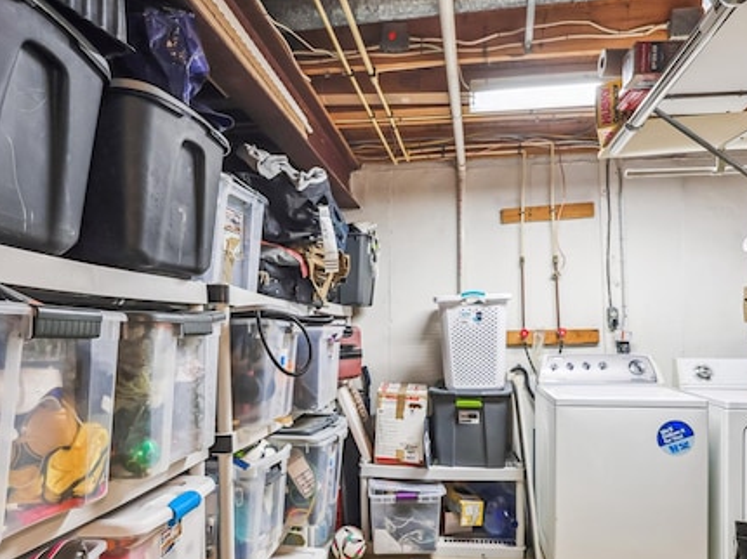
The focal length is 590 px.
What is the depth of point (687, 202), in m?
3.443
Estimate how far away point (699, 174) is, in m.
3.404
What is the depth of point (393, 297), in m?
3.747
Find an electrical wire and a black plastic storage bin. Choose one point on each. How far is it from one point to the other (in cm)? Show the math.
Electrical wire: at (621, 252), depth ~ 351.3 cm
Black plastic storage bin: at (152, 184), depth ~ 121.0 cm
Gap in the image plane ~ 190.6 cm
Depth gap = 351.3 - 121.0 = 230.3 cm
Straight-line distance = sqrt(gap in the image plane**2 + depth gap**2) = sqrt(190.6**2 + 230.3**2) = 298.9 cm
